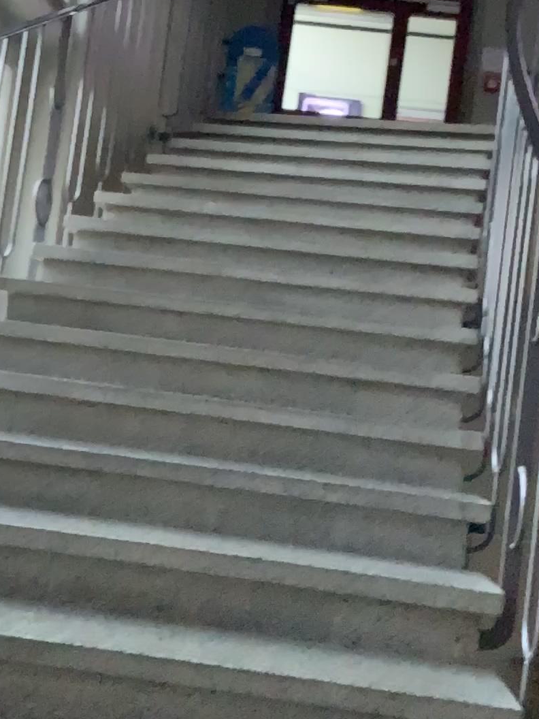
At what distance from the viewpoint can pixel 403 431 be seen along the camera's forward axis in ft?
9.84

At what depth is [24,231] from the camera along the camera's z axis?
3953mm

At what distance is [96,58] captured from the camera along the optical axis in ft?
15.4

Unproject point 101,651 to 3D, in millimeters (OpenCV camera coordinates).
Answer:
(-311, 540, 2034)

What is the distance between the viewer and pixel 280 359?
3.36 meters

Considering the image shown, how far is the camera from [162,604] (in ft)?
7.60

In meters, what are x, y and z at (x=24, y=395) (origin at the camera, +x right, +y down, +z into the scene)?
(-0.68, 0.10, 3.03)

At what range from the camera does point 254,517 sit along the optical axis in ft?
8.49

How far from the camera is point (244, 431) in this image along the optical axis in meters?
2.95

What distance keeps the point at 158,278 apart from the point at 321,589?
180 cm

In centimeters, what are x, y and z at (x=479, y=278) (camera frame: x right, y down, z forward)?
(71, -28, 373)

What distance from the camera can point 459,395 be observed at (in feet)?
10.6

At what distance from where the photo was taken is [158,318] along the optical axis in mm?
3547
